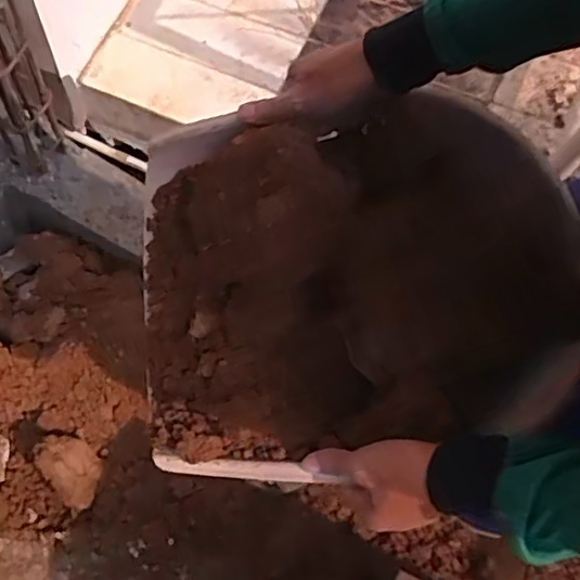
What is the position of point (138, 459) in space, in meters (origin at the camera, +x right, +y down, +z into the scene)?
(-0.316, 0.348, 1.315)

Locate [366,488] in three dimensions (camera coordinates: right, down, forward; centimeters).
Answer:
(5.5, 15.7, 54.1)

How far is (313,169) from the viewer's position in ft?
1.93

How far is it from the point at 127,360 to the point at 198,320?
0.75 m

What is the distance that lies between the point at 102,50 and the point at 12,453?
903 millimetres

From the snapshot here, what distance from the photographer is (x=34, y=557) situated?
1.22 metres

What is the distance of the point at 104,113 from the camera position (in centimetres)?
146.3

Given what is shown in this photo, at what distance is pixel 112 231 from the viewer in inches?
54.32

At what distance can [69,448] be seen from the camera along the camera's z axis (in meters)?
1.25

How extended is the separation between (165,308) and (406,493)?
0.29m

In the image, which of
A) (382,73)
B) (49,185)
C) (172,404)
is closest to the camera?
(382,73)

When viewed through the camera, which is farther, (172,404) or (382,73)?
(172,404)

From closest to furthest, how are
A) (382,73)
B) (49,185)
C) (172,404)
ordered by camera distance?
(382,73)
(172,404)
(49,185)

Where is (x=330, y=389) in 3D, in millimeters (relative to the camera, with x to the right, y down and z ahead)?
(31, 90, 614)

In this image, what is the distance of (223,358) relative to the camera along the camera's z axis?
24.57 inches

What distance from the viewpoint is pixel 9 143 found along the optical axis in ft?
4.47

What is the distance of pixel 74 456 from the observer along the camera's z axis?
1241mm

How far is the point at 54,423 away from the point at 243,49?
2.961 feet

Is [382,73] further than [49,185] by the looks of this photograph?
No

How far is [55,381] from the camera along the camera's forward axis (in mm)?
1322

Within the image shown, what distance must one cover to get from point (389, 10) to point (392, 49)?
105.0 cm

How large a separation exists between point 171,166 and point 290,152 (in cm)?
14.1
